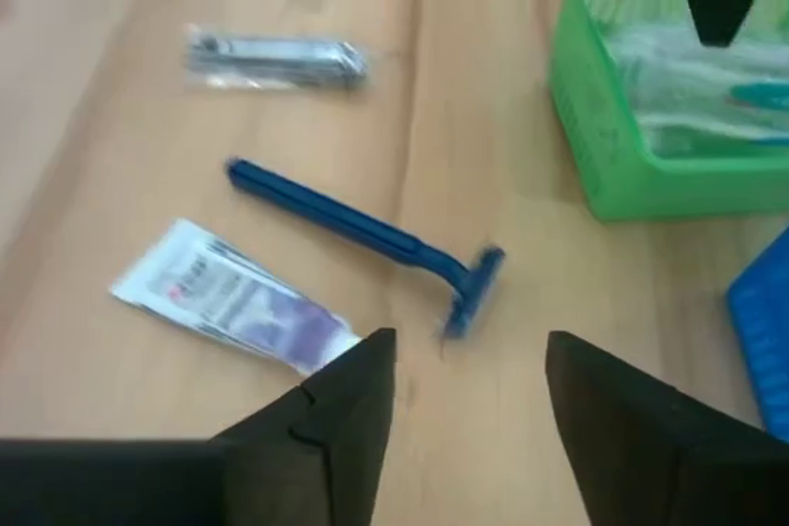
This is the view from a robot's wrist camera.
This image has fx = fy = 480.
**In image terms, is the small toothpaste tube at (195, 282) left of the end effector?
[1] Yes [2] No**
1

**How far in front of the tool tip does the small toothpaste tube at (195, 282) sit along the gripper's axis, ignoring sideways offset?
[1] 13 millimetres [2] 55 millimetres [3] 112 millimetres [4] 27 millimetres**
2

